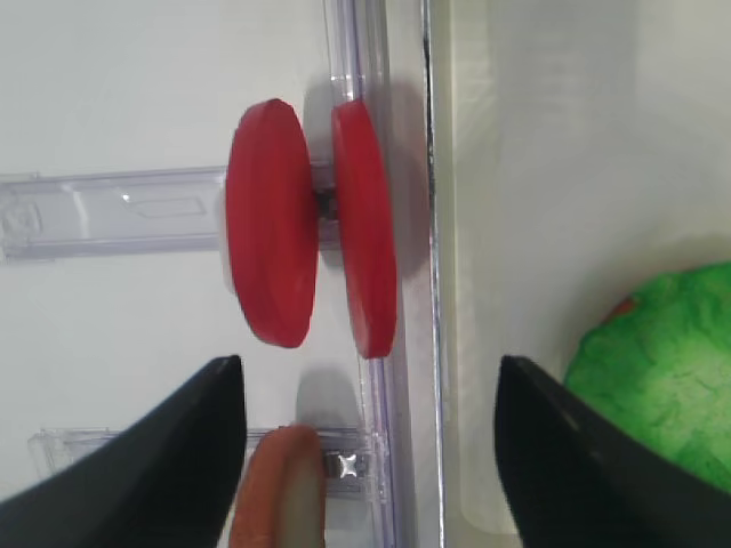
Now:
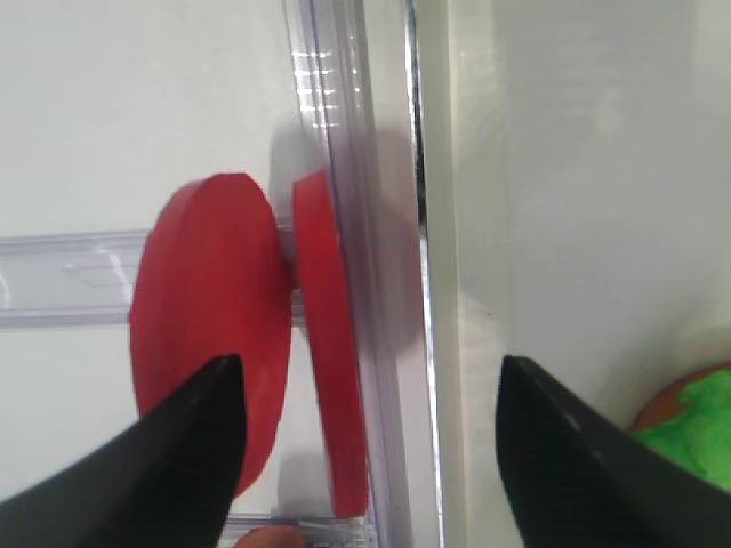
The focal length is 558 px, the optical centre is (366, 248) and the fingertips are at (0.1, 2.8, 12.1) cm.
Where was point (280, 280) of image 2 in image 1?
[311, 208]
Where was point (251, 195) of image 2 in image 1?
[295, 128]
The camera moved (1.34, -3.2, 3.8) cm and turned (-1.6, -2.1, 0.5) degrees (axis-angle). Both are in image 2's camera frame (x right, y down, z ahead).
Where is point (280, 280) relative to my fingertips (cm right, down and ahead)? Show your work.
In image 1: (311, 208)
Lens distortion: small
Without the rotation = (311, 208) rotated by (1.6, 2.1, -0.5) degrees = (331, 193)
Shift in y = 193 - 280 = -87 px
Pixels from centre = 193 - 248 = -55 px
Depth = (focal length · move down - pixels from centre · move ahead) / shift = (558 · (-3.2) - (-55) · 3.8) / (-87) = (-1785.6 - (-209)) / (-87) = -1576.6 / (-87) = 18.1 cm
Right of the camera = (x - centre x) · depth / focal length = (280 - 366) · 18.1 / 558 = -2.8 cm
Down from the camera = (y - centre y) · depth / focal length = (280 - 248) · 18.1 / 558 = 1.0 cm
Offset = (right, down, depth) - fingertips = (-2.8, 1.0, 18.1) - (0.1, 2.8, 12.1) = (-2.9, -1.8, 6.0) cm
Would closing now pinch that exact spot? no
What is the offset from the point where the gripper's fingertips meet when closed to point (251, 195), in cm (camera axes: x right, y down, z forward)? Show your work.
In image 1: (295, 128)
Lens distortion: small
Without the rotation = (295, 128) rotated by (1.6, 2.1, -0.5) degrees = (314, 113)
Shift in y = 113 - 195 = -82 px
Pixels from centre = 113 - 248 = -135 px
Depth = (focal length · move down - pixels from centre · move ahead) / shift = (558 · (-3.2) - (-135) · 3.8) / (-82) = (-1785.6 - (-513)) / (-82) = -1272.6 / (-82) = 15.5 cm
Right of the camera = (x - centre x) · depth / focal length = (251 - 366) · 15.5 / 558 = -3.2 cm
Down from the camera = (y - centre y) · depth / focal length = (195 - 248) · 15.5 / 558 = -1.5 cm
Offset = (right, down, depth) - fingertips = (-3.2, -1.5, 15.5) - (0.1, 2.8, 12.1) = (-3.3, -4.3, 3.4) cm
Would closing now pinch that exact spot? no
